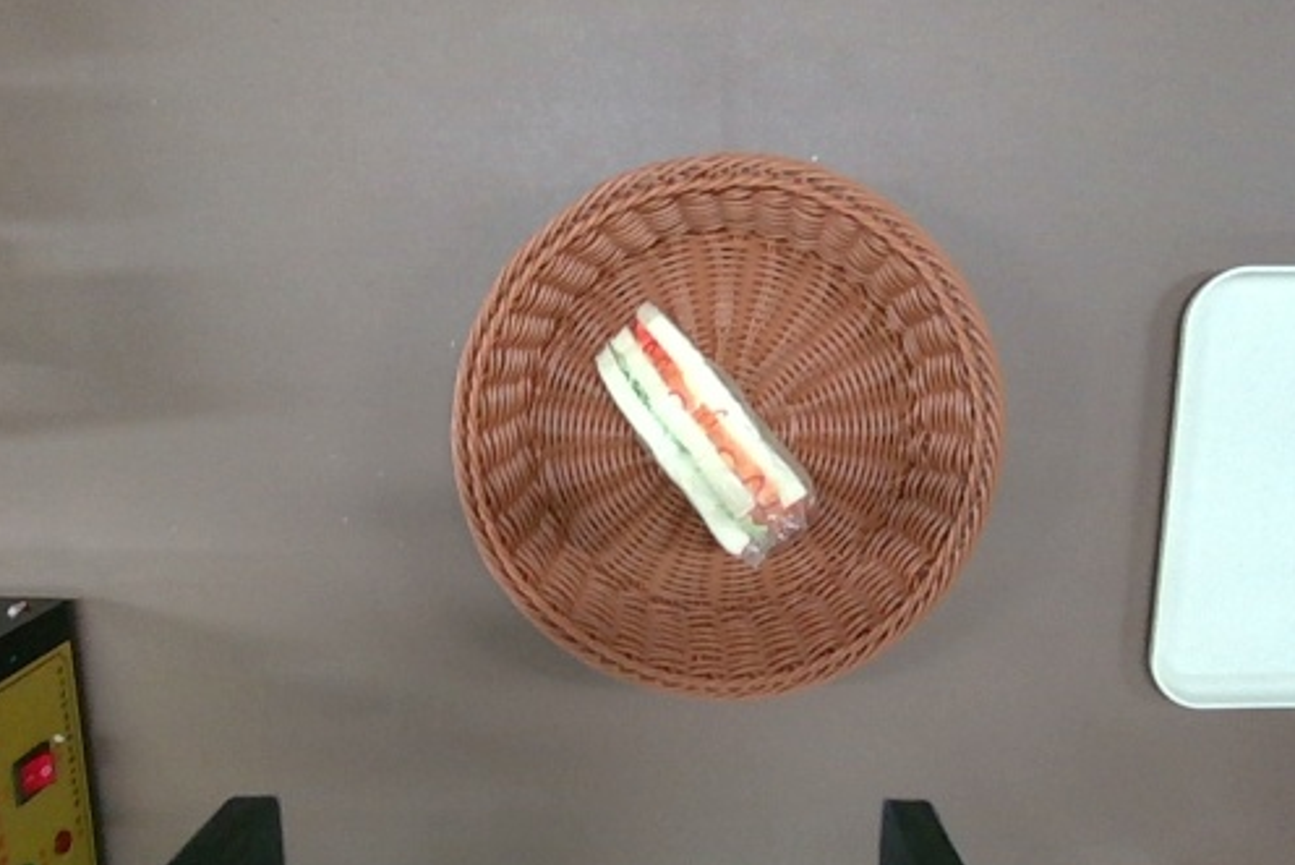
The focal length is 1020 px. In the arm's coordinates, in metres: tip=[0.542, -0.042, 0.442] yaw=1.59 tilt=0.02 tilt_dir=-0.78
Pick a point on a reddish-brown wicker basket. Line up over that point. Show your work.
Reddish-brown wicker basket: at (795, 273)
Where the gripper would land: (653, 442)
Gap right in the picture ~ 0.080 m
Gap up in the picture ~ 0.095 m
Picture right, in the arm's axes = (cos(yaw), sin(yaw)) = (cos(1.59), sin(1.59)) = (-0.019, 1.000)
Picture up, in the arm's axes = (-sin(yaw), cos(yaw)) = (-1.000, -0.019)
Move = gap right * picture right + gap up * picture up = 0.080 * (-0.019, 1.000) + 0.095 * (-1.000, -0.019) = (-0.097, 0.078) m
Goal = tip + move = (0.542, -0.042) + (-0.097, 0.078) = (0.445, 0.036) m
Distance to move = sqrt((-0.097)**2 + 0.078**2) = 0.124 m
Already lined up (within 0.02 m)? 0.124 >= 0.02, so no
